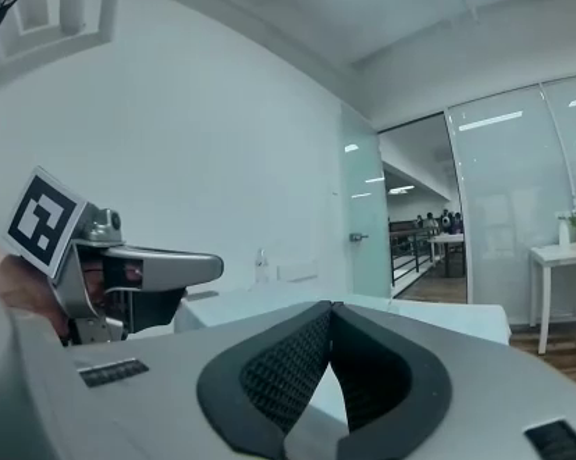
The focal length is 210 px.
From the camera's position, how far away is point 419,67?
174.6cm

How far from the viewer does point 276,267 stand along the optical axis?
4.504ft

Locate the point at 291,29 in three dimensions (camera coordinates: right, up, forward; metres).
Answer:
(-0.071, 2.189, 1.723)

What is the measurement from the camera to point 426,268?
3.880 metres

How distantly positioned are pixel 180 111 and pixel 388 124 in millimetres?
2276

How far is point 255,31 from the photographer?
1433 mm

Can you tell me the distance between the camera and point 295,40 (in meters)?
1.809

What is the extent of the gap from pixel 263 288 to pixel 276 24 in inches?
97.74

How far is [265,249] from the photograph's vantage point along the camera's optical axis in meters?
1.329

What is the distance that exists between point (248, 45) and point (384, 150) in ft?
7.735

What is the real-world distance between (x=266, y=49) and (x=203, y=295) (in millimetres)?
1785

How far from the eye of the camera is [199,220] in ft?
3.591

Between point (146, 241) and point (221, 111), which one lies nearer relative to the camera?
point (146, 241)

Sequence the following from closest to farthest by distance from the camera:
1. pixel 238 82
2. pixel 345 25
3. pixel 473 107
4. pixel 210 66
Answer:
pixel 210 66 → pixel 238 82 → pixel 473 107 → pixel 345 25

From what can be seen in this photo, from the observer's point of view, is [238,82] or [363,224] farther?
[363,224]

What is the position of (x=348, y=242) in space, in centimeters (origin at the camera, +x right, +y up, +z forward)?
(53.2, -12.1, 182.8)

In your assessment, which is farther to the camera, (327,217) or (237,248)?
(327,217)

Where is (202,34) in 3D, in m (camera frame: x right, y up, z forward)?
(-0.642, 1.243, 1.025)

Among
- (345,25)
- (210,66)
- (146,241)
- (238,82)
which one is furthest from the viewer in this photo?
(345,25)

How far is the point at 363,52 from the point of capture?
6.565 feet

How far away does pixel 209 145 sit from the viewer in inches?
44.09

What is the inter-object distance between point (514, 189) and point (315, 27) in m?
2.766

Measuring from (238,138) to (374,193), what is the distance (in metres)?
1.563
